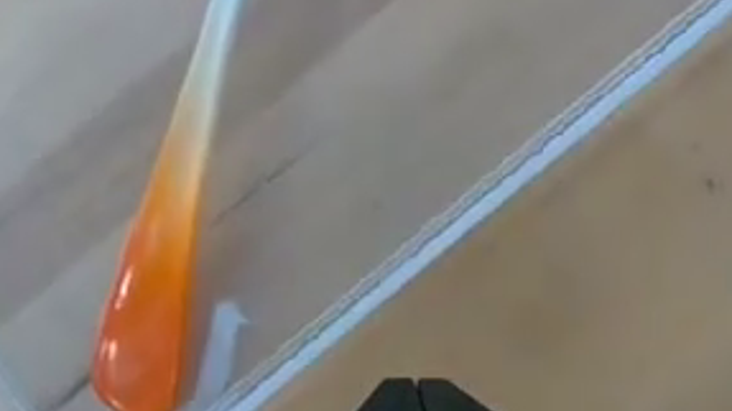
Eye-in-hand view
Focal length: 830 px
spatial distance the surface at (519, 343) to the bin wall at (547, 141):
4 centimetres
spatial distance the surface at (121, 182) to the surface at (608, 396):
10 centimetres
spatial distance the surface at (3, 236) to the surface at (139, 338):
4 centimetres
the bin wall at (547, 141) distance from lens:
15 centimetres
camera-to-surface at (3, 236) distance:
16 centimetres
the surface at (190, 292) distance to camera:
16 centimetres
